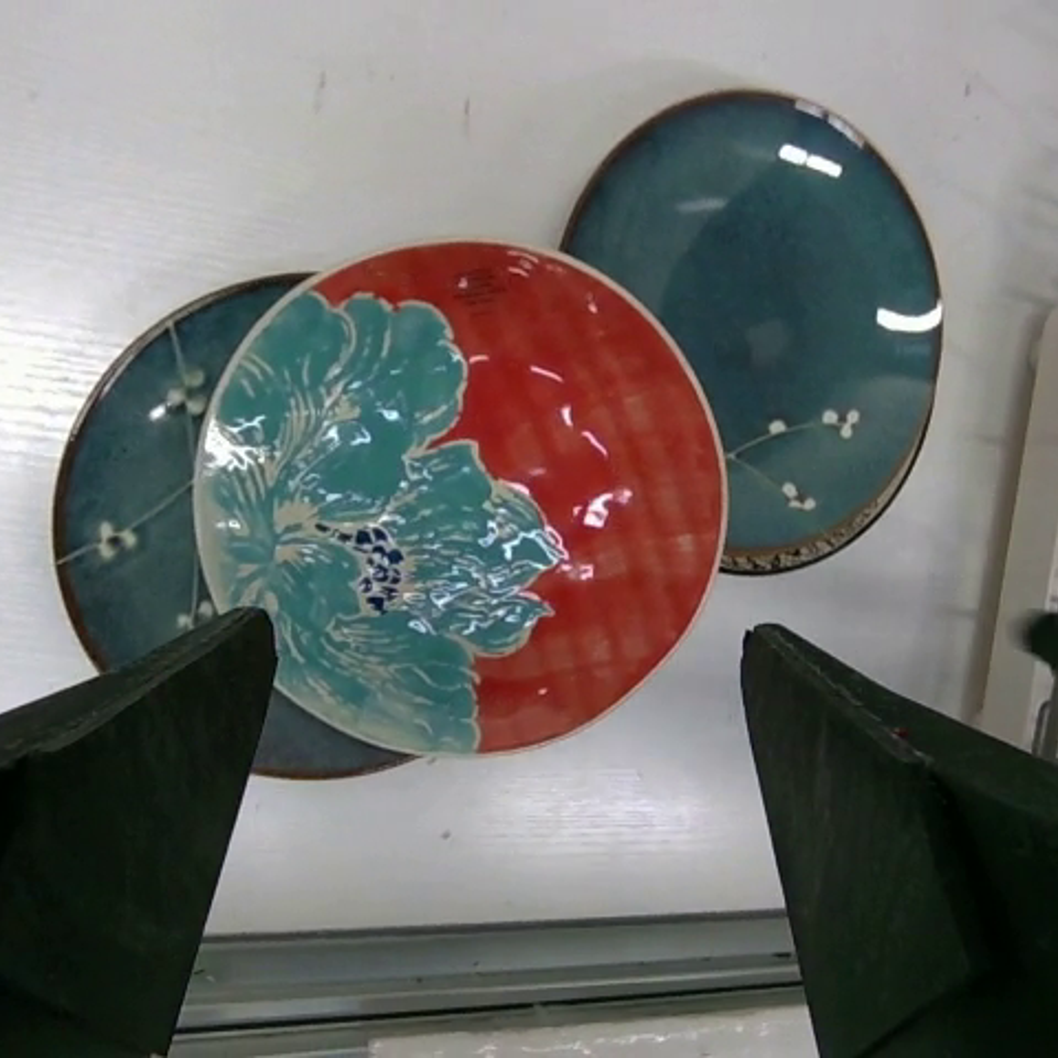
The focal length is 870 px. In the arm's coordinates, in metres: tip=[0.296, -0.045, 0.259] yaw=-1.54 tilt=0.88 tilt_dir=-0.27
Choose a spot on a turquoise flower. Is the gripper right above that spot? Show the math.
Turquoise flower: pixel (393, 560)
Spot straight below the gripper: (340, 545)
Error right in the picture ≈ 0.022 m
Error up in the picture ≈ -0.007 m
Picture right, in the arm's axes = (cos(yaw), sin(yaw)) = (cos(-1.54), sin(-1.54)) = (0.031, -1.000)
Picture up, in the arm's axes = (-sin(yaw), cos(yaw)) = (1.000, 0.031)
Move = error right * picture right + error up * picture up = 0.022 * (0.031, -1.000) + (-0.007) * (1.000, 0.031) = (-0.006, -0.022) m
New position = tip + move = (0.296, -0.045) + (-0.006, -0.022) = (0.290, -0.067) m
Distance to move = sqrt((-0.006)^2 + (-0.022)^2) = 0.023 m
Lined up (within 0.02 m)? 0.023 >= 0.02, so no
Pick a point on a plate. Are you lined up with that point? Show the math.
Plate: pixel (461, 463)
Spot straight below the gripper: (340, 545)
Error right in the picture ≈ 0.048 m
Error up in the picture ≈ 0.035 m
Picture right, in the arm's axes = (cos(yaw), sin(yaw)) = (cos(-1.54), sin(-1.54)) = (0.031, -1.000)
Picture up, in the arm's axes = (-sin(yaw), cos(yaw)) = (1.000, 0.031)
Move = error right * picture right + error up * picture up = 0.048 * (0.031, -1.000) + 0.035 * (1.000, 0.031) = (0.036, -0.047) m
New position = tip + move = (0.296, -0.045) + (0.036, -0.047) = (0.332, -0.092) m
Distance to move = sqrt(0.036^2 + (-0.047)^2) = 0.059 m
Lined up (within 0.02 m)? 0.059 >= 0.02, so no
